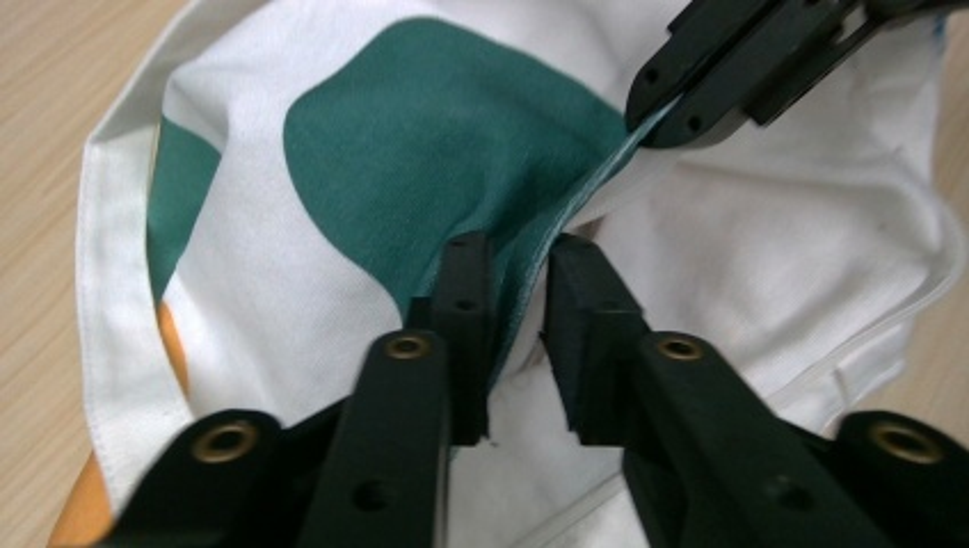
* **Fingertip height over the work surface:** 4.3in
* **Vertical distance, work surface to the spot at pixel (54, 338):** 0.0in
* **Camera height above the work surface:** 8.5in
